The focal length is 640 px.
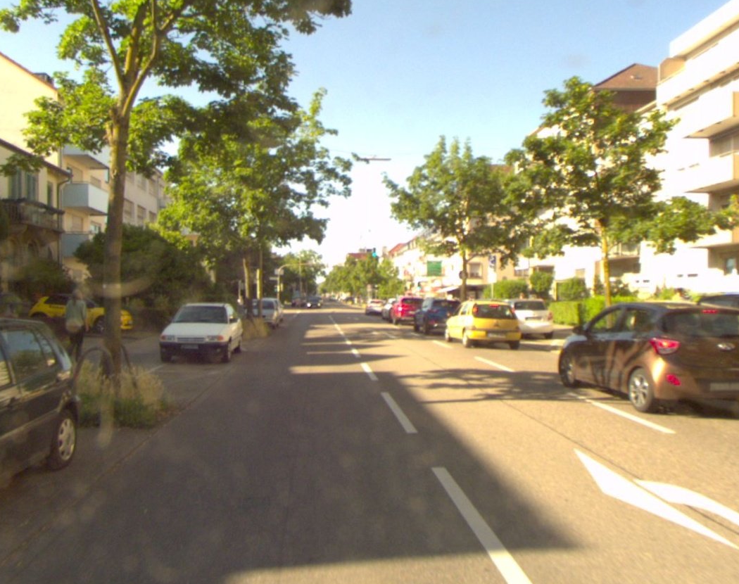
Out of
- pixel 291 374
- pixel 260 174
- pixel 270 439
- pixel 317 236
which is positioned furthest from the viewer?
pixel 317 236

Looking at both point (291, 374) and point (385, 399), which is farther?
point (291, 374)

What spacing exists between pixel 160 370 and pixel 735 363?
35.5ft

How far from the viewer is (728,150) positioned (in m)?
32.2

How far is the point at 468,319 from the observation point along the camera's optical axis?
19350mm

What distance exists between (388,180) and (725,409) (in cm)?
2796

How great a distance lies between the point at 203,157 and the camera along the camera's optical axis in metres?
11.2

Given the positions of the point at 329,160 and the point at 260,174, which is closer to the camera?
the point at 260,174

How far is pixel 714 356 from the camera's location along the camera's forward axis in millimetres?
7847

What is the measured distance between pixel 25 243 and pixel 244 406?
2218cm

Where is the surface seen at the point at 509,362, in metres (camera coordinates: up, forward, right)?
(-1.74, 15.97, 3.32)

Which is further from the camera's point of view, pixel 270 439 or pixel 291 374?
pixel 291 374

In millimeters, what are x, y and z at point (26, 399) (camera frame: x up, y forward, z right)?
(-851, 4839, -2745)

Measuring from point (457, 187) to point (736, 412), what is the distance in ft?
82.0

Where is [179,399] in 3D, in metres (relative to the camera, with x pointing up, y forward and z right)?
(-1.77, 10.31, -3.20)

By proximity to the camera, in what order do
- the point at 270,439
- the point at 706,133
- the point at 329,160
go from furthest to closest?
the point at 706,133, the point at 329,160, the point at 270,439

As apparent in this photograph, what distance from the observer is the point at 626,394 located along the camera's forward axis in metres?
9.07

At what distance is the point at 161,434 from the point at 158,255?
21.9 metres

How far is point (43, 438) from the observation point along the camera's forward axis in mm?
5079

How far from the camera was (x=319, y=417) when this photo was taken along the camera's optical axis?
875 centimetres

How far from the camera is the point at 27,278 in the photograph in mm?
25697

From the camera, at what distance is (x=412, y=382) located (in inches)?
480

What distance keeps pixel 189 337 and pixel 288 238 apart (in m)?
12.8
